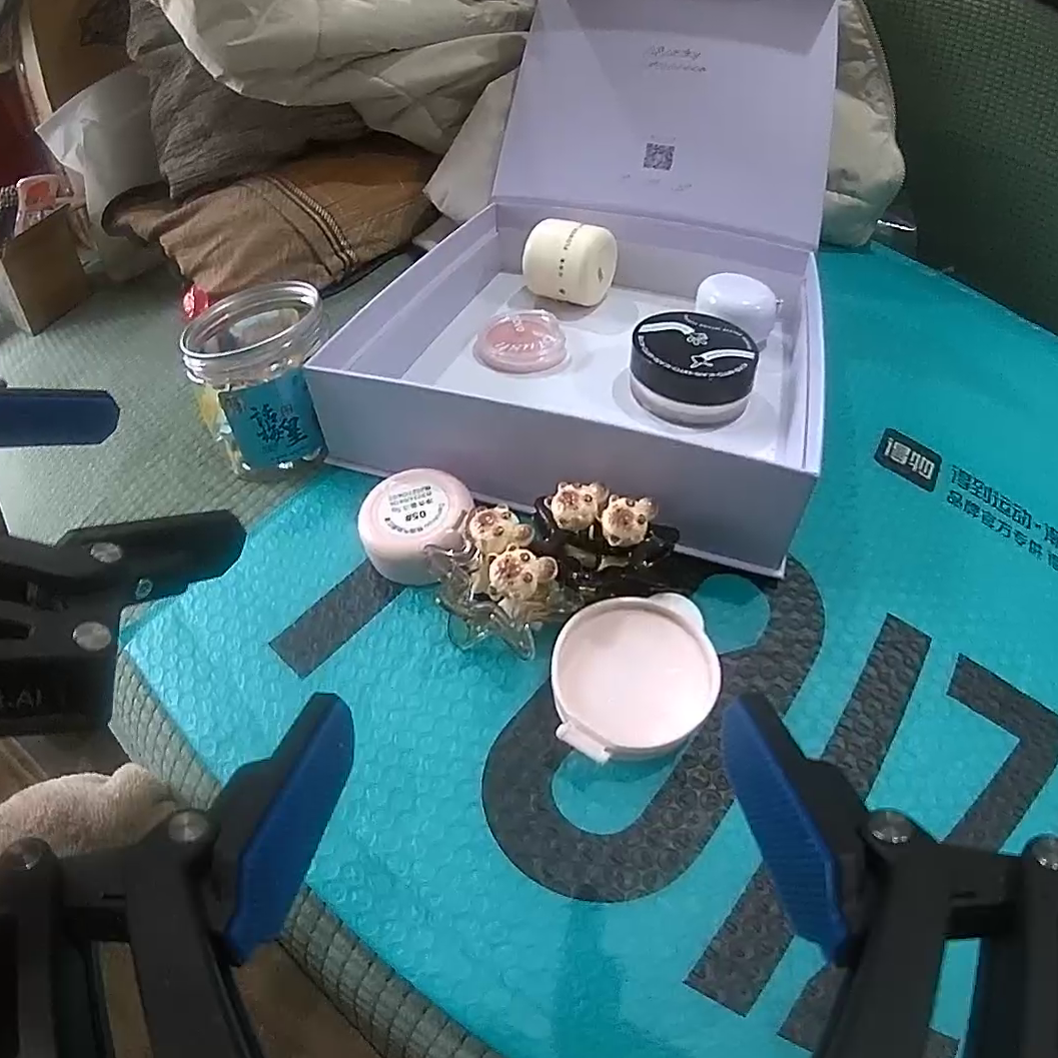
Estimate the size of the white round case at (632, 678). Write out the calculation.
True size ≈ 5.7 cm
Endpoints: (551, 685), (720, 671)
Size in pixels = √((720 − 551)² + (685 − 671)²) = 170 px
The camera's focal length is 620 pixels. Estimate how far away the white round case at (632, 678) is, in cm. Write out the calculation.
Depth = focal length × true size ÷ size in pixels = 620 × 5.7 ÷ 170 = 20.8 cm
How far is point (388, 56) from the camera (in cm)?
33.4
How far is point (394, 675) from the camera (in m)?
0.220
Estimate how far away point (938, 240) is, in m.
0.436
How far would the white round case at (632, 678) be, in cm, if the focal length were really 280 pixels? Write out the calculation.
Depth = focal length × true size ÷ size in pixels = 280 × 5.7 ÷ 170 = 9.4 cm
